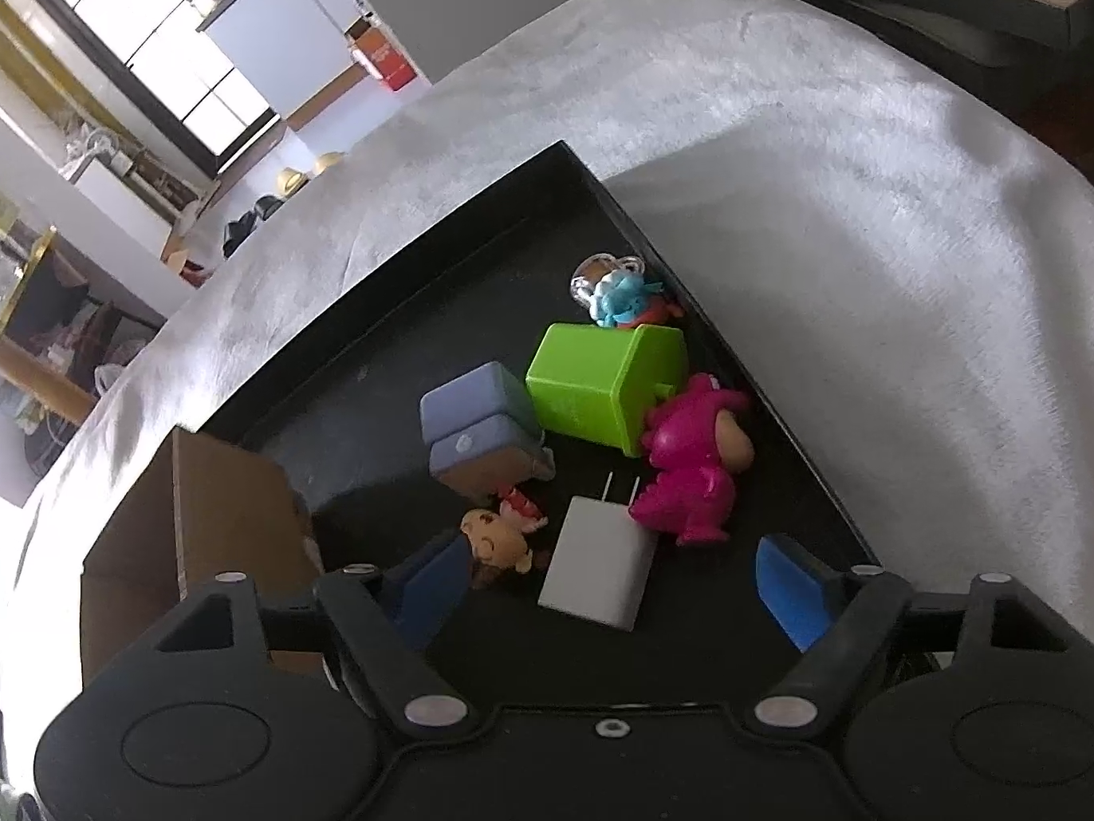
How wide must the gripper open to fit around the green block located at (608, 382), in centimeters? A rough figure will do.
6 cm

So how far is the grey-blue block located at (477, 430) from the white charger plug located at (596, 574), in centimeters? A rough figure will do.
8 cm

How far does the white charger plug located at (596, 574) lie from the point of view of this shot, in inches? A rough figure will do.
9 in

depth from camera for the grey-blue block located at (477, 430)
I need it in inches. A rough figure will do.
10 in

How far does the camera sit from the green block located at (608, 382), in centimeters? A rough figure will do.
22 cm

